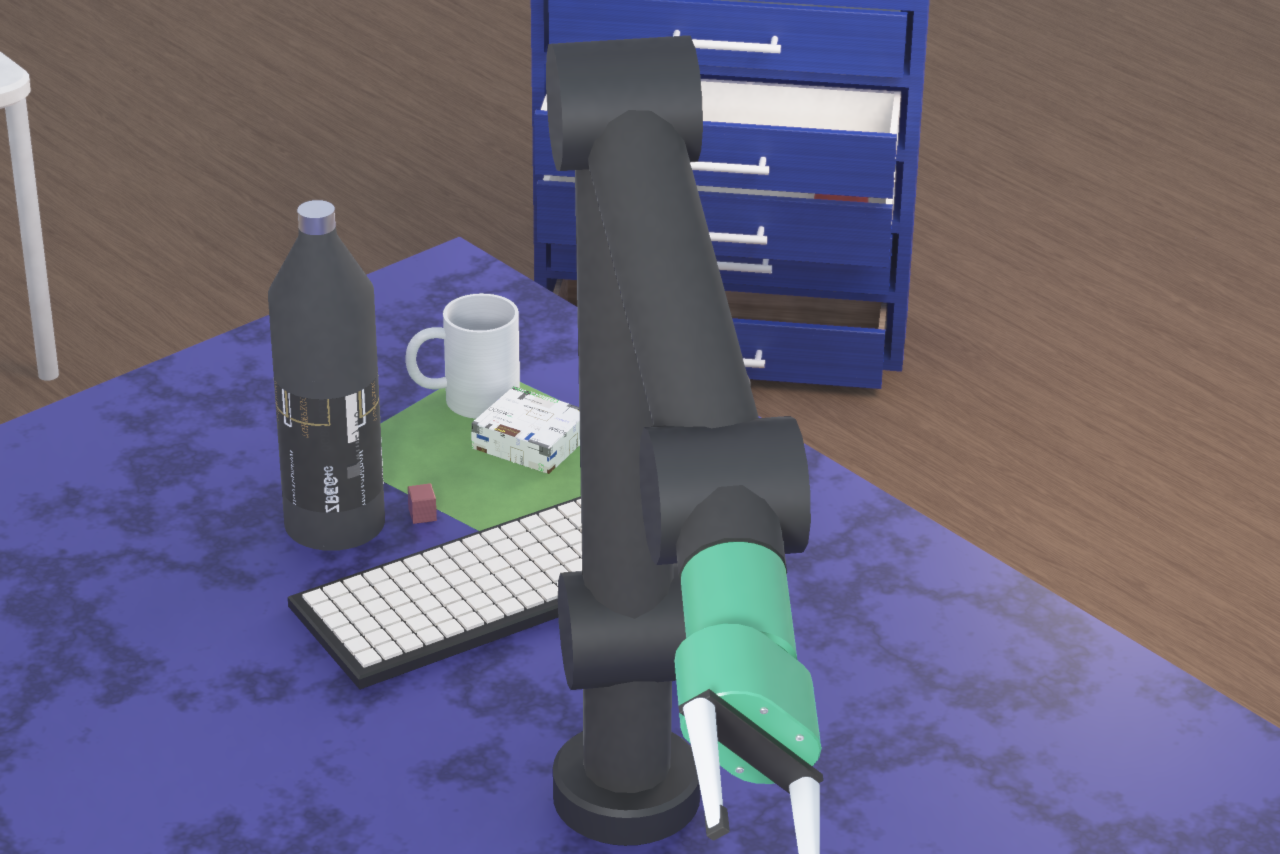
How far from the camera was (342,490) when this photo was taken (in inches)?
96.01

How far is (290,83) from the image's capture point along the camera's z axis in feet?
15.692

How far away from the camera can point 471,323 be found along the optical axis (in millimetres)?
2664

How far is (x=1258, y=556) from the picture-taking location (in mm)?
3678

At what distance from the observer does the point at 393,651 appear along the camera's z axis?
7.630 ft

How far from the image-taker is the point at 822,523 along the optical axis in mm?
2512

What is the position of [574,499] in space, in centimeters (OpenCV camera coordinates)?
(-5.7, 6.4, 251.4)

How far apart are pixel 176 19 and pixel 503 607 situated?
9.296 feet

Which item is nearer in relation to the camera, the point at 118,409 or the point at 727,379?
the point at 727,379

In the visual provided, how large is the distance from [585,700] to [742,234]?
68.66 inches

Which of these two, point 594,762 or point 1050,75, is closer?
point 594,762

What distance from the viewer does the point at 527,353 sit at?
274.3cm

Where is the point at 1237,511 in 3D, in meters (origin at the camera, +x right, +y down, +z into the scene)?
(0.784, 0.111, 3.762)

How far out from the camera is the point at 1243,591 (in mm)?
3615

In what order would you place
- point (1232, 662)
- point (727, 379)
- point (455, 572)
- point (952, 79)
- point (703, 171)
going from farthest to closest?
point (952, 79) → point (703, 171) → point (1232, 662) → point (455, 572) → point (727, 379)

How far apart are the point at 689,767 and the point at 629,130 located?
550 mm

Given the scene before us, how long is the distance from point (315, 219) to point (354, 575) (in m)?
0.308
